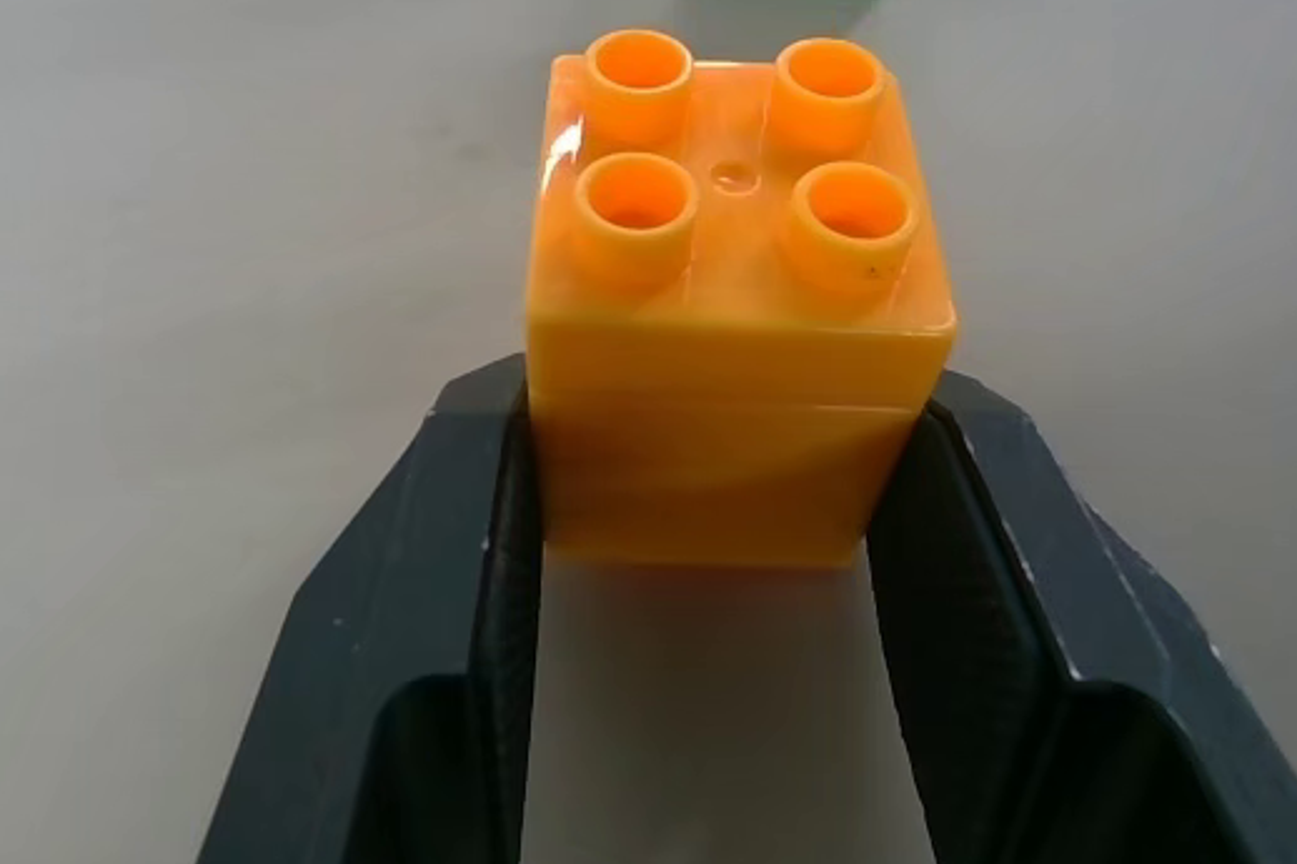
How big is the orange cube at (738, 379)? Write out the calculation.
Physical size ≈ 4.6 cm
Edges: (734, 564), (747, 66)
Size in the image = √((747 − 734)² + (564 − 66)²) = 498 px
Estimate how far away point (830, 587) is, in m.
0.090
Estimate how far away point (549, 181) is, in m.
0.084
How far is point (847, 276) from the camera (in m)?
0.074
